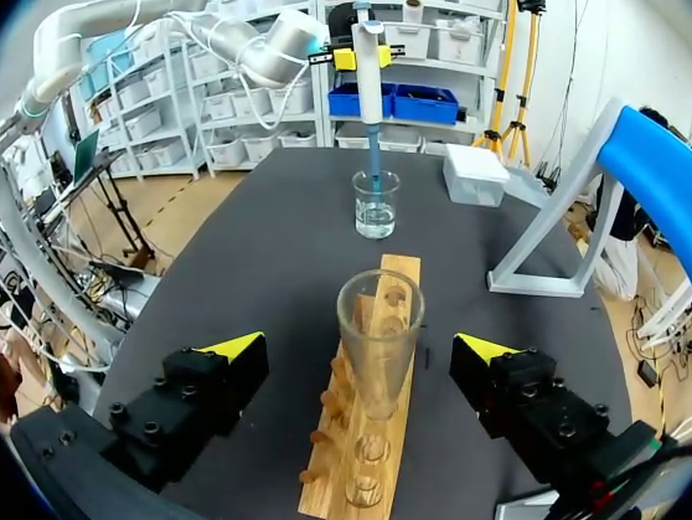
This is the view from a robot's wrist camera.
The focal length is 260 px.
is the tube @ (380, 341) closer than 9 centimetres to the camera yep
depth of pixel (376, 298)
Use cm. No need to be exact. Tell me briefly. From the viewpoint of this photo, pixel (376, 298) is 8 centimetres away.
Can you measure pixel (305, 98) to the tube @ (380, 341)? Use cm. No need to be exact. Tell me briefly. As the crow flies, pixel (305, 98) to the tube @ (380, 341) is 195 centimetres.
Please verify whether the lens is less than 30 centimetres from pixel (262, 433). yep
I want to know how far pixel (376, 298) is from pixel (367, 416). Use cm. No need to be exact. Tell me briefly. The distance from pixel (376, 298) to pixel (367, 416) is 11 centimetres.
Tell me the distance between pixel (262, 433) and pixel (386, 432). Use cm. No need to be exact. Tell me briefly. Straight-line distance, pixel (262, 433) to pixel (386, 432): 14 centimetres.
